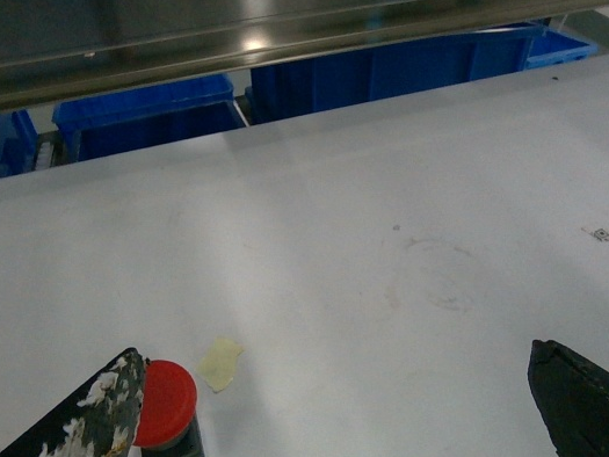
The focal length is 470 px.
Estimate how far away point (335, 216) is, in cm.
37.3
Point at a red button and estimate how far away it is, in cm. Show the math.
Location: (168, 405)
Edge pixels: (161, 444), (175, 363)
Size in the image = √((175 - 161)² + (444 - 363)²) = 82 px
Actual size ≈ 3.5 cm
Distance from the camera = focal length × actual size / size in the image = 470 × 3.5 / 82 = 20.1 cm
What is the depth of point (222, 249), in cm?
35.2
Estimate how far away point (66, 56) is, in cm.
32.7
